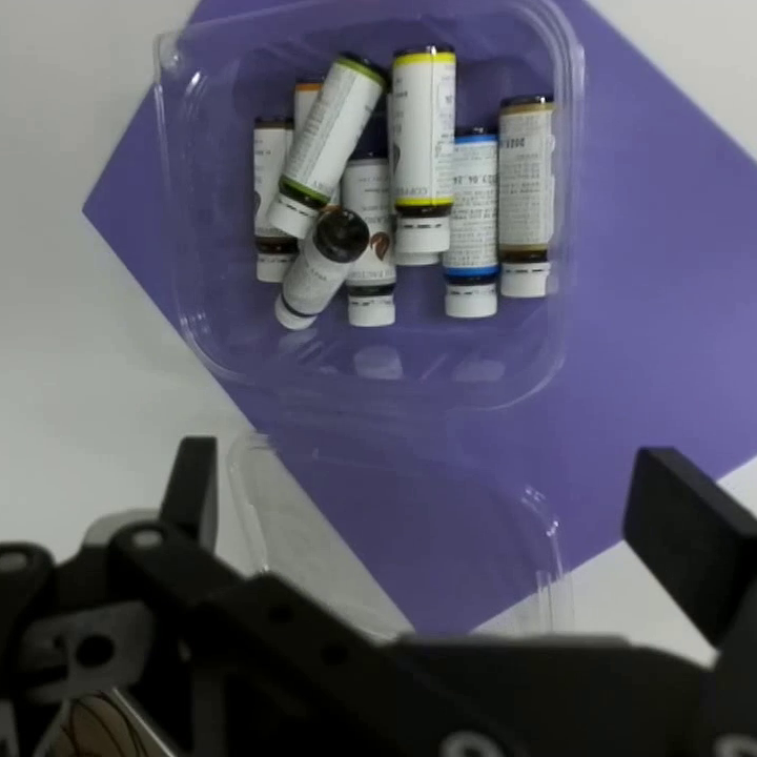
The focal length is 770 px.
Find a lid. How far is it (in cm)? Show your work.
Position in the image: (472, 298)
Endpoints: (445, 300), (496, 300)
Apparent size = 496 − 445 = 51 px
Actual size ≈ 2.2 cm
Distance = focal length × actual size ÷ apparent size = 770 × 2.2 ÷ 51 = 33.2 cm
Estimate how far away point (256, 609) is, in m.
0.092
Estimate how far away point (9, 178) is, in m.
0.502
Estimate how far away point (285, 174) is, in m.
0.334
